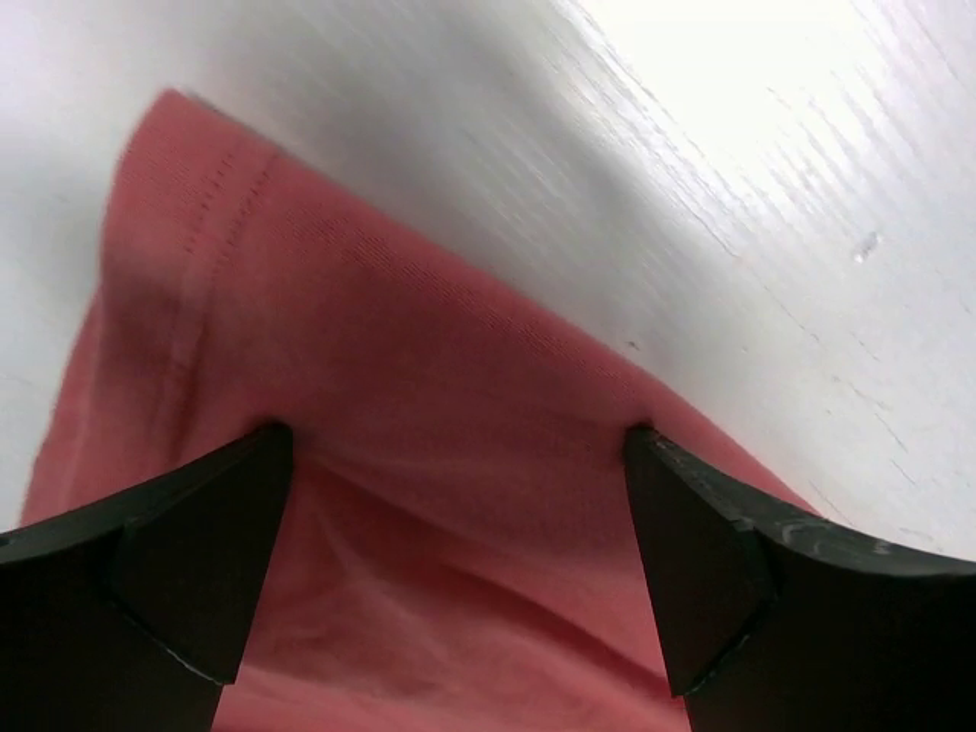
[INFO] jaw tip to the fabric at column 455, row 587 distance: 0.05 meters.
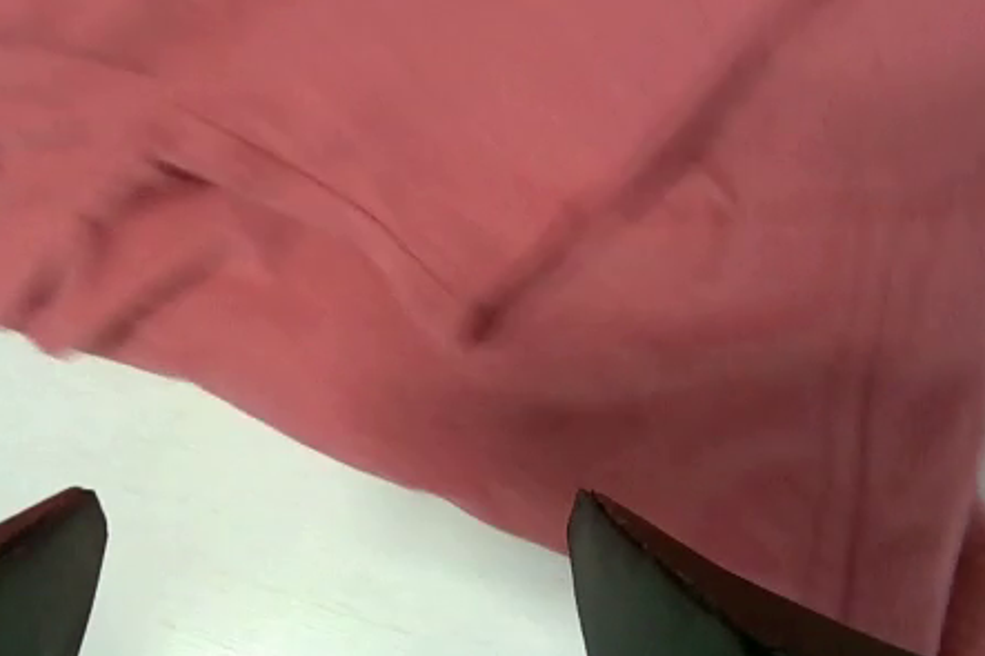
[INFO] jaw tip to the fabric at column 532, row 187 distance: 0.11 meters.
